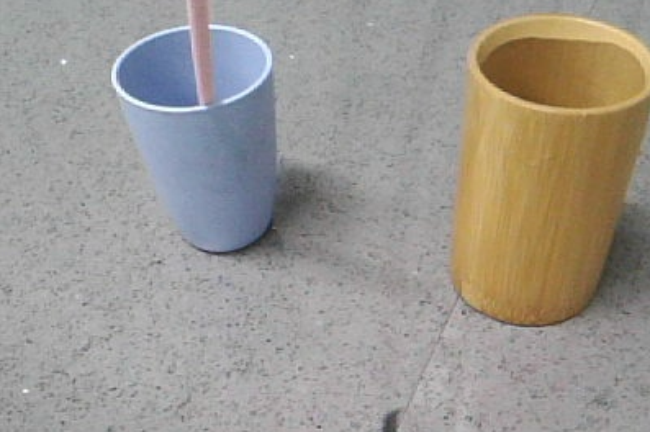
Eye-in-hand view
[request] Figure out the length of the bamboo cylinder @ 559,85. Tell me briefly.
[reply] around 148 millimeters
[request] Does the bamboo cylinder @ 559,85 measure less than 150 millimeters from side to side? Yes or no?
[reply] Yes
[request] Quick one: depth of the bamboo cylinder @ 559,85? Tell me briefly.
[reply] Estimated at 394 millimeters.
